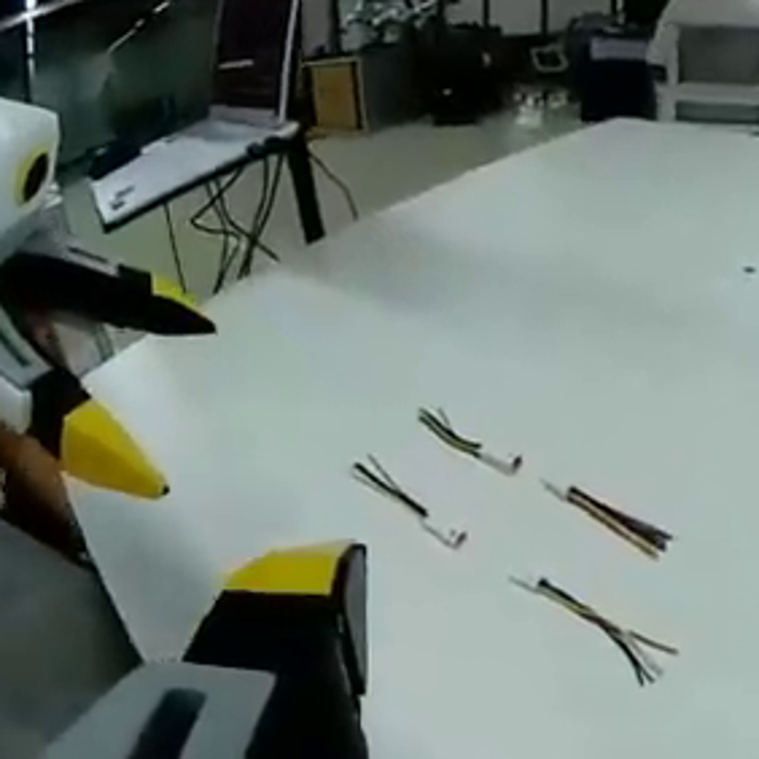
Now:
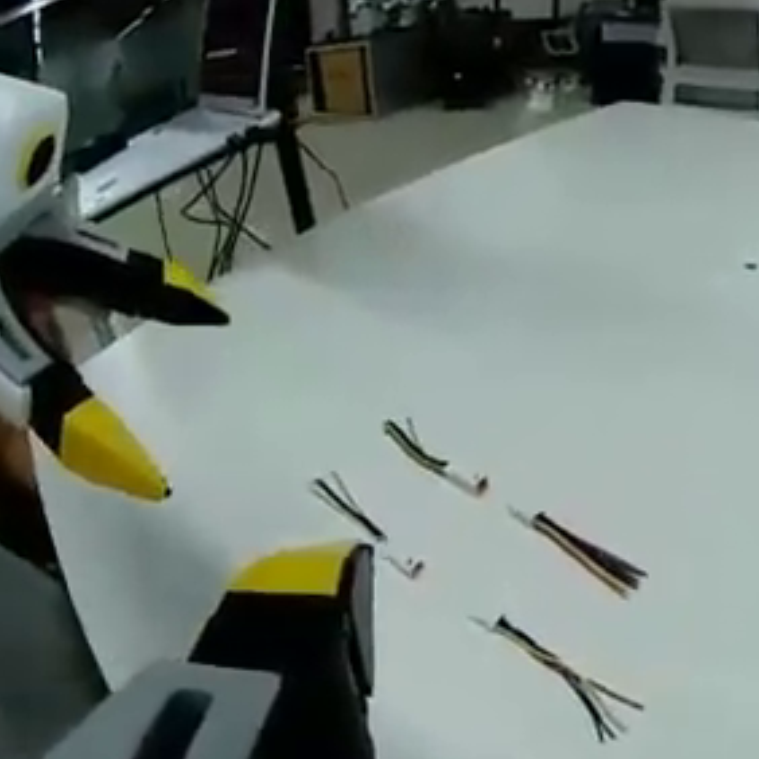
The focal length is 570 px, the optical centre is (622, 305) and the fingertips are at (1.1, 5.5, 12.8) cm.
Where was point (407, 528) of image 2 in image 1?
[448, 504]
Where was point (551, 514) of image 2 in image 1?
[582, 488]
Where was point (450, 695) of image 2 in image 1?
[496, 651]
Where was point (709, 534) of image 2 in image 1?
[727, 502]
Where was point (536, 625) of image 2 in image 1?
[574, 584]
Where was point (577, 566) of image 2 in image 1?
[609, 532]
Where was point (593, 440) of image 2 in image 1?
[616, 422]
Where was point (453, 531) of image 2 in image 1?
[492, 505]
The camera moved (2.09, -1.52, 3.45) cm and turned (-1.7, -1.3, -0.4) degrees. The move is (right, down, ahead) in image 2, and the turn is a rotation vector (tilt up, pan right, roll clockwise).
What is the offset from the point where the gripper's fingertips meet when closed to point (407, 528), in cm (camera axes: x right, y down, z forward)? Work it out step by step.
In image 1: (448, 504)
Lens distortion: too large to triangulate
Depth ~ 28.2 cm
Right of the camera ~ -11.9 cm
Down from the camera ~ 12.4 cm
Offset = (right, down, depth) - fingertips = (-11.9, 12.4, 28.2) - (1.1, 5.5, 12.8) = (-13.0, 6.9, 15.4) cm
Between the fingers? no
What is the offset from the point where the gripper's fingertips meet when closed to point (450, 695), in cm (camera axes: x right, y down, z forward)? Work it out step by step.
In image 1: (496, 651)
Lens distortion: too large to triangulate
Depth ~ 20.2 cm
Right of the camera ~ -7.7 cm
Down from the camera ~ 17.4 cm
Offset = (right, down, depth) - fingertips = (-7.7, 17.4, 20.2) - (1.1, 5.5, 12.8) = (-8.8, 11.9, 7.4) cm
Between the fingers? no
